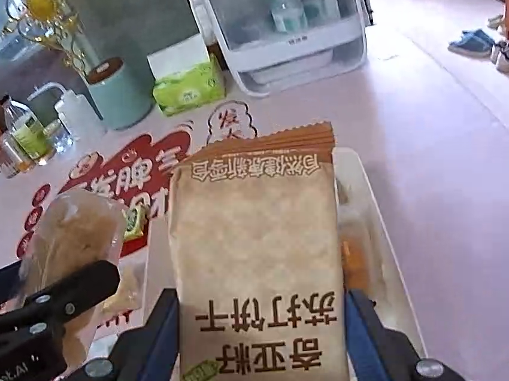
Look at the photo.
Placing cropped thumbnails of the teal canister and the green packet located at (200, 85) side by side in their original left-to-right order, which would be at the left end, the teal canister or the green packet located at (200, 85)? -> the teal canister
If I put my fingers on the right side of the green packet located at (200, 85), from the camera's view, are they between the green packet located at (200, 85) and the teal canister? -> no
